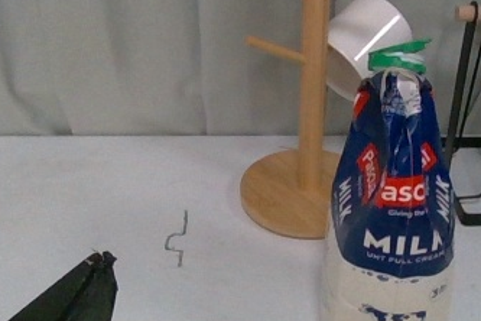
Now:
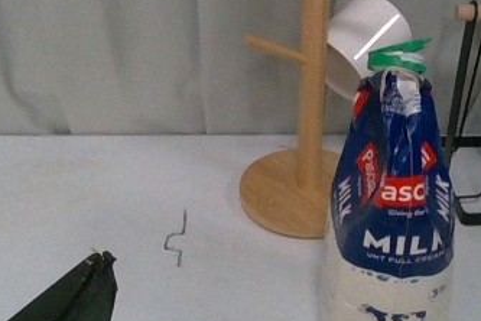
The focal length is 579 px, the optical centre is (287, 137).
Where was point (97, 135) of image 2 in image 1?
[98, 135]
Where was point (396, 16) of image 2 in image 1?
[397, 17]
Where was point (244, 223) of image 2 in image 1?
[245, 223]
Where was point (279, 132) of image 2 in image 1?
[280, 132]
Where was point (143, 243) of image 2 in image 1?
[144, 243]
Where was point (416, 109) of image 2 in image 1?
[416, 109]
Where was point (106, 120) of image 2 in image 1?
[107, 121]
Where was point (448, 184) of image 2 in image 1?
[448, 184]
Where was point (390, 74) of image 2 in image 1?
[390, 75]
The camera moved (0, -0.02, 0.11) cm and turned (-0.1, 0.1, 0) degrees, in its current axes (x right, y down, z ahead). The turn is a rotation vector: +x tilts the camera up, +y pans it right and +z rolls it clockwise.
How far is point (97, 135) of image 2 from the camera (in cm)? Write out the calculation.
Match in image 1: (98, 135)
Lens distortion: small
Without the rotation = (98, 135) rotated by (0.1, -0.1, 0) degrees = (97, 134)
Disparity in y = 134 - 135 = -1 px, too small to triangulate
Estimated depth ≈ 62.2 cm
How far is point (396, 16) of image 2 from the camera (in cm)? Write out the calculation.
Match in image 1: (397, 17)
Lens distortion: small
Without the rotation = (397, 17) rotated by (0.1, -0.1, 0) degrees = (396, 16)
Disparity in x = 396 - 396 = 0 px, too small to triangulate
Estimated depth ≈ 48.3 cm
